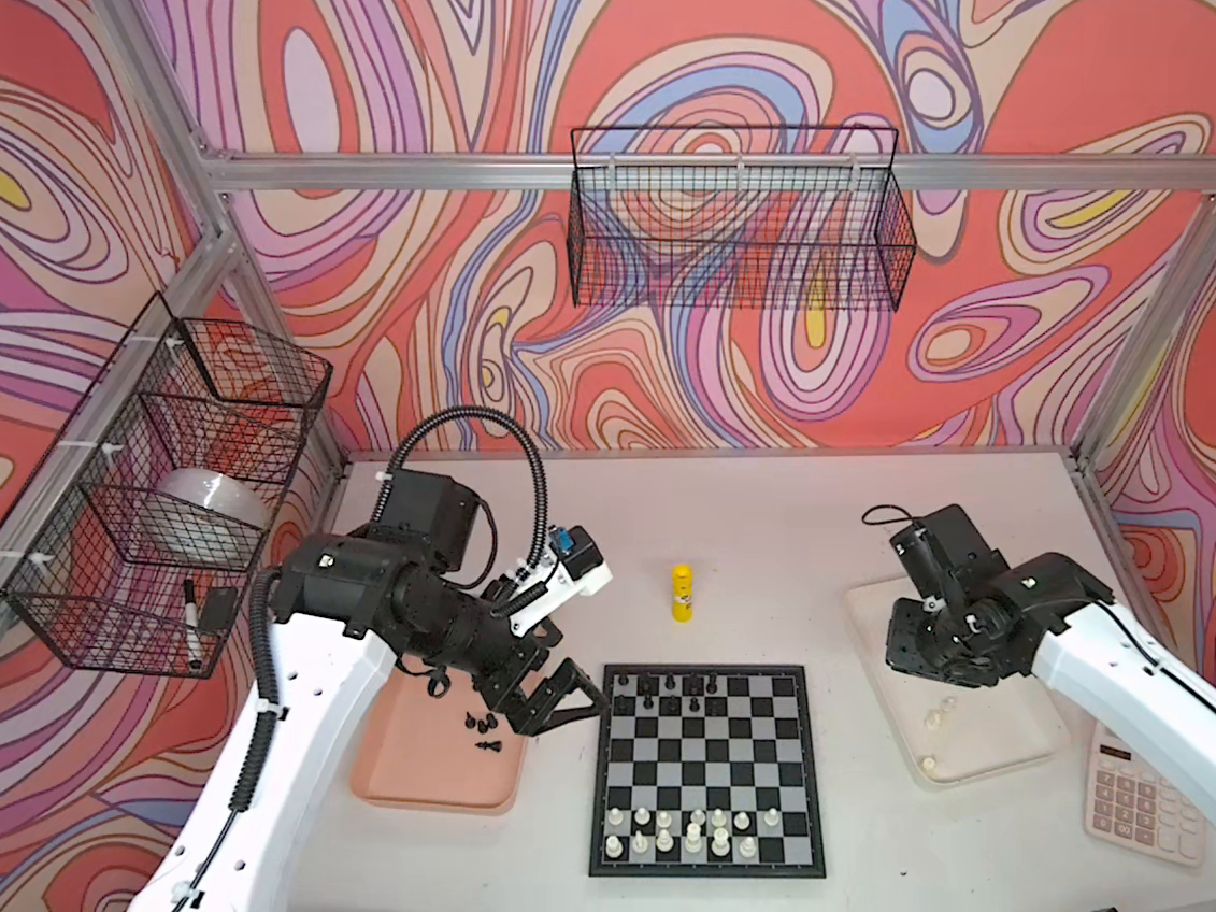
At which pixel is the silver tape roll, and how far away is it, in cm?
(216, 493), 74.9 cm
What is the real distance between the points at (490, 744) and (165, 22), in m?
0.84
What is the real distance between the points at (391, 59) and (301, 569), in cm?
64.6
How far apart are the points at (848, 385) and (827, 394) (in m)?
0.04
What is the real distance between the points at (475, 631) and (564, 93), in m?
0.64
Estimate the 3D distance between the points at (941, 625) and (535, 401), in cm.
74.5
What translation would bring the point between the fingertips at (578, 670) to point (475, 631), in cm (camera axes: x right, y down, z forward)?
-6.3, -4.9, -11.2
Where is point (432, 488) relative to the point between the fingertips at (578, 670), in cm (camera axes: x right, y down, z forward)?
-8.7, -15.4, -13.7
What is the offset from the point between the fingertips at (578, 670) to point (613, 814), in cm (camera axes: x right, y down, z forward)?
1.9, 18.1, 14.7
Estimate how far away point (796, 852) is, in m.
0.83
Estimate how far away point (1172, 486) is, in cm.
108.5
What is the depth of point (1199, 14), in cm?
82.8
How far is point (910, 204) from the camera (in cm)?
99.0
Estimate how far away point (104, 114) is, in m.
0.78
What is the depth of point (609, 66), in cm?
85.9
